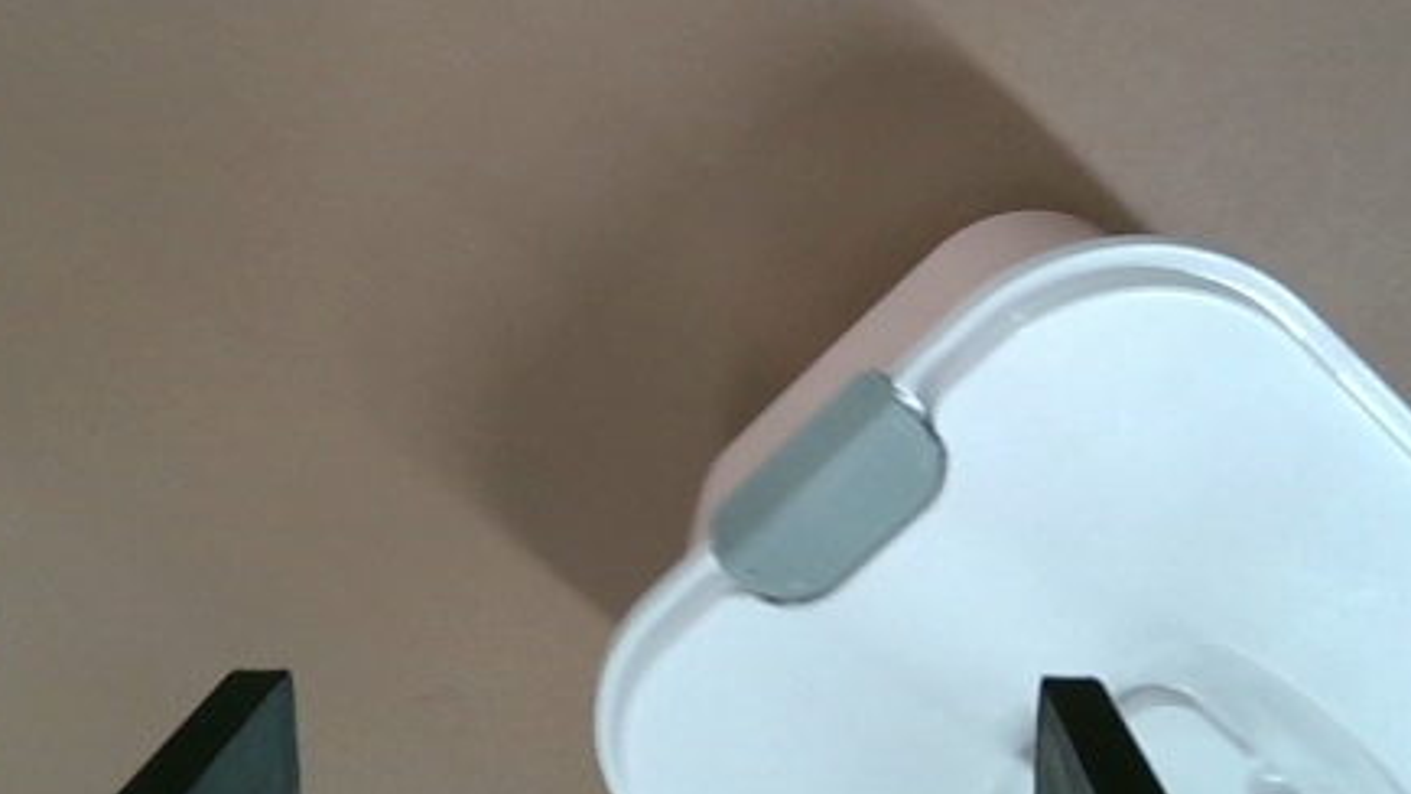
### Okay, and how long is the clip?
Approx. 6.7 centimeters

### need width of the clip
Approx. 3.6 centimeters

